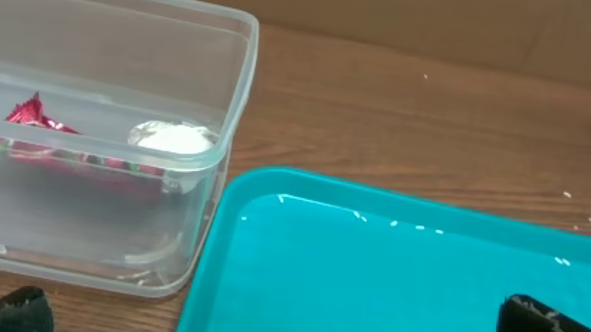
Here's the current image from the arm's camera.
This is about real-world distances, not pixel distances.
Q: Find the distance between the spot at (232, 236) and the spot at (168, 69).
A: 153 mm.
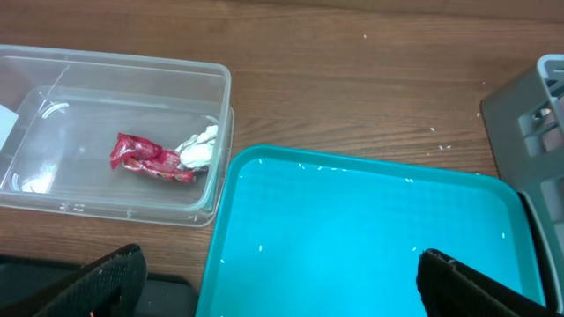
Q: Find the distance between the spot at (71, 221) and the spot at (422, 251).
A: 468 mm.
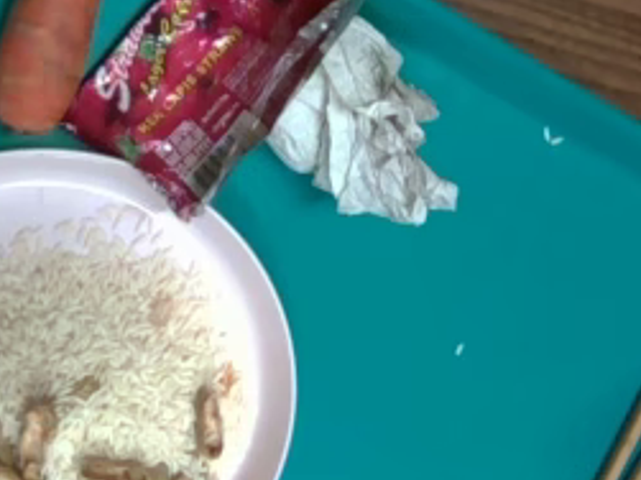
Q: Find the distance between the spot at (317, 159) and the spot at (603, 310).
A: 170 mm.
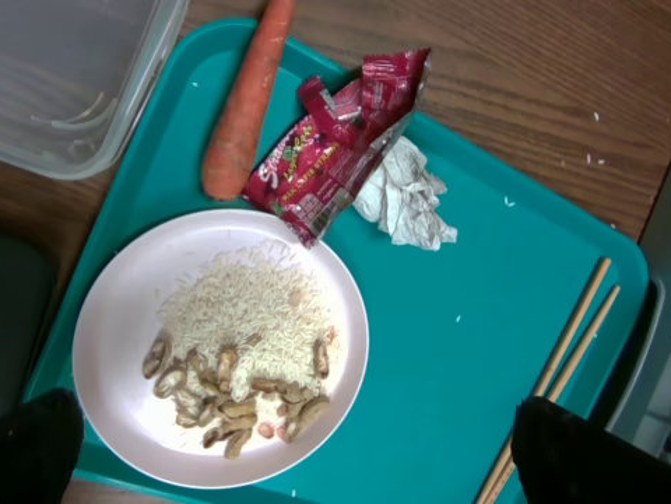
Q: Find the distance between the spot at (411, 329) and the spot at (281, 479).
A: 147 mm.
